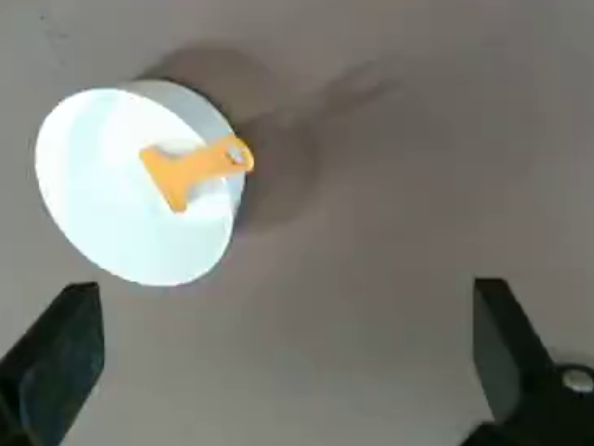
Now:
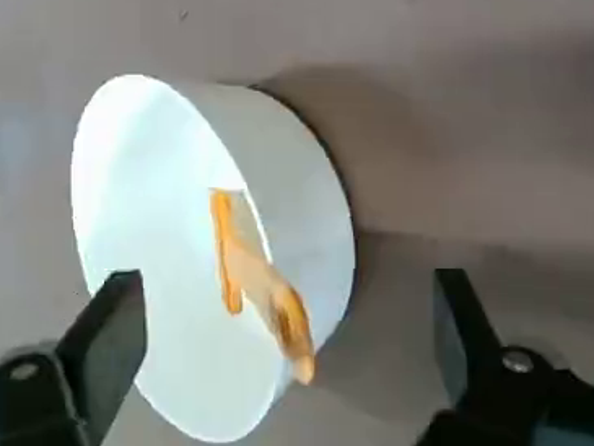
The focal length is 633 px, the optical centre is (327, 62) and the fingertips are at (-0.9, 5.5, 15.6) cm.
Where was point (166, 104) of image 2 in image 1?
[95, 109]
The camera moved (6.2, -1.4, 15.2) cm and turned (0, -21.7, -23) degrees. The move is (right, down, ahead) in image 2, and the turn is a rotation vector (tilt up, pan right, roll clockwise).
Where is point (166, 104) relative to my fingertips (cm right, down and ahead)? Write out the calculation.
Match in image 1: (95, 109)
Lens distortion: small
Corrected for the turn = (95, 109) rotated by (0, 21.7, 23) degrees = (338, 64)
Disparity in x = 338 - 166 = 172 px
Pixels from centre = 338 - 327 = 11 px
Depth = (focal length * move right - pixels from centre * move ahead) / disparity = (633 * 6.2 - 11 * 15.2) / 172 = (3924.6 - 167.2) / 172 = 3757.4 / 172 = 21.8 cm
Right of the camera = (x - centre x) * depth / focal length = (166 - 327) * 21.8 / 633 = -5.5 cm
Down from the camera = (y - centre y) * depth / focal length = (104 - 62) * 21.8 / 633 = 1.4 cm
Offset = (right, down, depth) - fingertips = (-5.5, 1.4, 21.8) - (-0.9, 5.5, 15.6) = (-4.6, -4.1, 6.2) cm
Would the fingertips close on that exact spot? no
